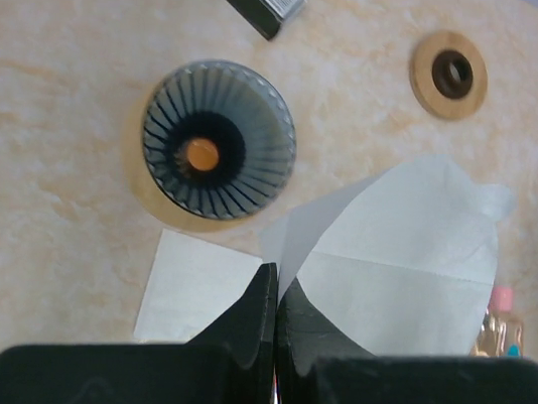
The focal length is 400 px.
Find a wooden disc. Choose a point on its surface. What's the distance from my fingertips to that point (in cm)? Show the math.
Where the fingertips would meet: at (276, 278), depth ≈ 14.9 cm
Wooden disc: at (448, 78), depth ≈ 51.2 cm
Forward = object depth - fingertip depth = 51.2 - 14.9 = 36.3 cm
Right of the fingertips ≈ 22.8 cm
Down from the fingertips ≈ -21.5 cm
Total distance = √(forward² + right² + down²) = √(36.3² + 22.8² + (-21.5)²) = 48.0 cm
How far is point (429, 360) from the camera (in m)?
0.034
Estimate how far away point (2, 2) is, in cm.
37.5
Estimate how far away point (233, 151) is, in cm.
29.0
